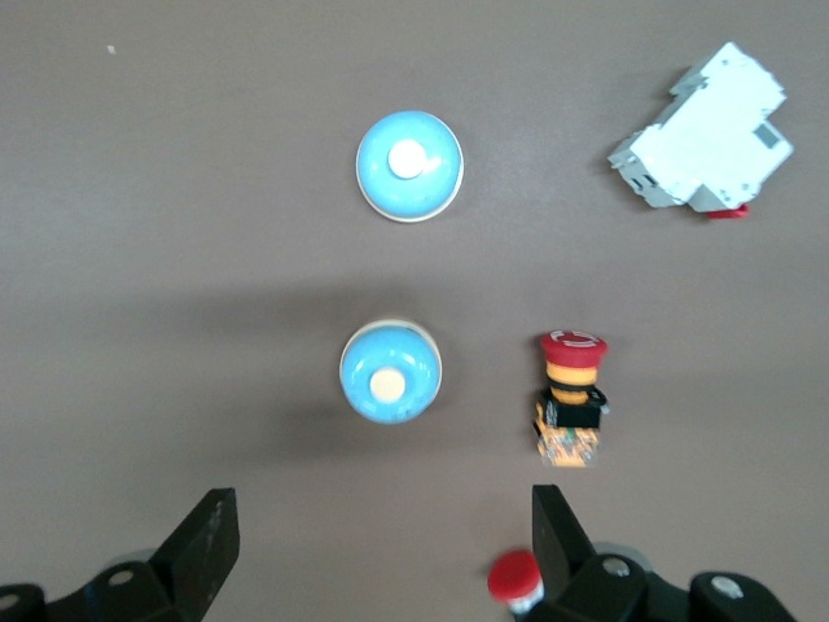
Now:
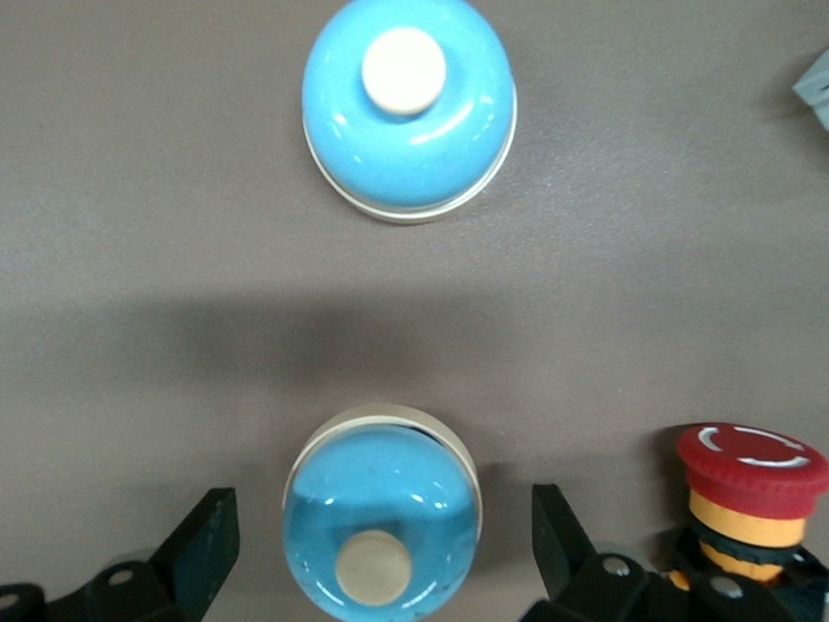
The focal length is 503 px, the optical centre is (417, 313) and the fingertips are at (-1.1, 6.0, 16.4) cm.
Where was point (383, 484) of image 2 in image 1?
[393, 351]
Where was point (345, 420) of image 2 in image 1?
[374, 323]
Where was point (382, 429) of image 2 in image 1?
[392, 327]
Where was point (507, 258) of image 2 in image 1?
[459, 242]
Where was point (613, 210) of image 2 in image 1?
[514, 218]
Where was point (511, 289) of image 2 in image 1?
[460, 259]
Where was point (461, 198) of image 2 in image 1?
[435, 212]
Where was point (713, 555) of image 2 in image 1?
[555, 393]
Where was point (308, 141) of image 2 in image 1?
[359, 182]
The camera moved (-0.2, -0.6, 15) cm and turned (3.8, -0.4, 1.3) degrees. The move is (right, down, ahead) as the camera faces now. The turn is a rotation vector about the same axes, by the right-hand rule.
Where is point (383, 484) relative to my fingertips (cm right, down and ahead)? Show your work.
Match in image 1: (393, 351)
Lens distortion: small
Corrected for the turn = (393, 351) rotated by (-3.8, 0.4, -1.3) degrees = (398, 385)
Shift in y = 385 - 484 = -99 px
Pixels from centre = 385 - 313 = 72 px
Depth = (focal length * move down - pixels from centre * move ahead) / shift = (503 * (-0.6) - 72 * 15) / (-99) = (-301.8 - 1080) / (-99) = -1381.8 / (-99) = 14.0 cm
Right of the camera = (x - centre x) * depth / focal length = (383 - 417) * 14.0 / 503 = -0.9 cm
Down from the camera = (y - centre y) * depth / focal length = (484 - 313) * 14.0 / 503 = 4.8 cm
From the fingertips = (right, down, depth) - fingertips = (-0.9, 4.8, 14.0) - (-1.1, 6.0, 16.4) = (0.2, -1.2, -2.4) cm
Would the fingertips close on that exact spot? maybe
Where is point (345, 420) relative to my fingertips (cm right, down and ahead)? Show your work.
Match in image 1: (374, 323)
Lens distortion: small
Corrected for the turn = (374, 323) rotated by (-3.8, 0.4, -1.3) degrees = (378, 357)
Shift in y = 357 - 420 = -63 px
Pixels from centre = 357 - 313 = 44 px
Depth = (focal length * move down - pixels from centre * move ahead) / shift = (503 * (-0.6) - 44 * 15) / (-63) = (-301.8 - 660) / (-63) = -961.8 / (-63) = 15.3 cm
Right of the camera = (x - centre x) * depth / focal length = (345 - 417) * 15.3 / 503 = -2.2 cm
Down from the camera = (y - centre y) * depth / focal length = (420 - 313) * 15.3 / 503 = 3.3 cm
From the fingertips = (right, down, depth) - fingertips = (-2.2, 3.3, 15.3) - (-1.1, 6.0, 16.4) = (-1.1, -2.7, -1.1) cm
Would the fingertips close on that exact spot? no
